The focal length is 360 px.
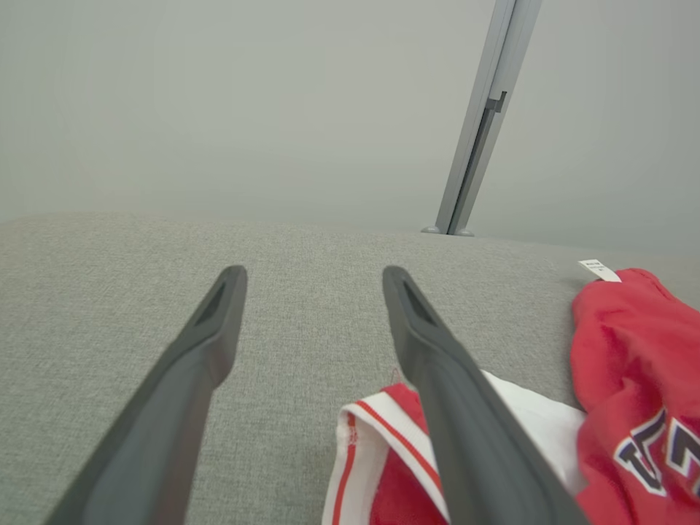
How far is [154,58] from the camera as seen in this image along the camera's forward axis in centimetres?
54.4

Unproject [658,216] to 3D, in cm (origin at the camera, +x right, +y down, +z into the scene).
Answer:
(61.5, -9.1, 73.1)

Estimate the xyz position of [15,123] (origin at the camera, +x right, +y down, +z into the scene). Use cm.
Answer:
(-60.8, -25.3, 58.4)

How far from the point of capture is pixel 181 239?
345 millimetres

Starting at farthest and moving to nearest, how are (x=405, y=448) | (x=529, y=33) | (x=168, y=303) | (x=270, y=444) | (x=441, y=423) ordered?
(x=529, y=33)
(x=168, y=303)
(x=270, y=444)
(x=405, y=448)
(x=441, y=423)

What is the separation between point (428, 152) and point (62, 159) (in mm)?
684

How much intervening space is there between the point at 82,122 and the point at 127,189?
0.449 ft

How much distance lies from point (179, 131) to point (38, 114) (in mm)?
256

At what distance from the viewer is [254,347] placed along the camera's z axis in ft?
0.751

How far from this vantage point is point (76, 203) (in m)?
0.670

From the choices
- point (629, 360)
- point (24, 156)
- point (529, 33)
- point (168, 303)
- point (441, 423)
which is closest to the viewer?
point (441, 423)

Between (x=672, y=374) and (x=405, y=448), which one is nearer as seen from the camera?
(x=405, y=448)

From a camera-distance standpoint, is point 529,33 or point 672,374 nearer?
point 672,374

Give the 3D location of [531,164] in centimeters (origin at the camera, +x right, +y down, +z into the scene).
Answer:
(33.0, -17.9, 66.5)

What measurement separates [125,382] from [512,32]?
2.226 feet

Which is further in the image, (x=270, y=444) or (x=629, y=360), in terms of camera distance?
(x=629, y=360)

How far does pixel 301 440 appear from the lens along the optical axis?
0.183 m

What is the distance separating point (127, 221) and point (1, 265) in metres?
0.121

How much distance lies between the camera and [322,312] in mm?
266

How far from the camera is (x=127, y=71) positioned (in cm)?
55.1

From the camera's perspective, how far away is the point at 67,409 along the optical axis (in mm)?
179

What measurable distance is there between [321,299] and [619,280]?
0.255 meters

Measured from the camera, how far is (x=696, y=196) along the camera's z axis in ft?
2.321
